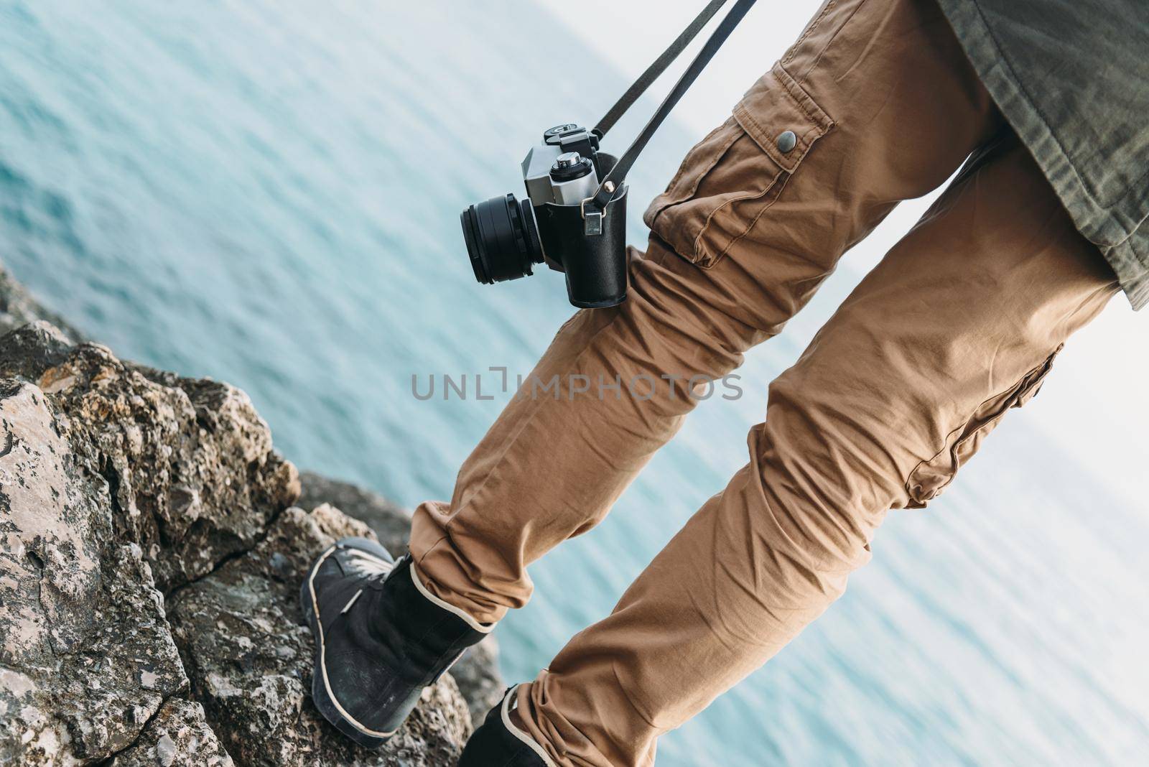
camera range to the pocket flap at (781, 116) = 1.016m
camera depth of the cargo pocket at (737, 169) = 1.030m
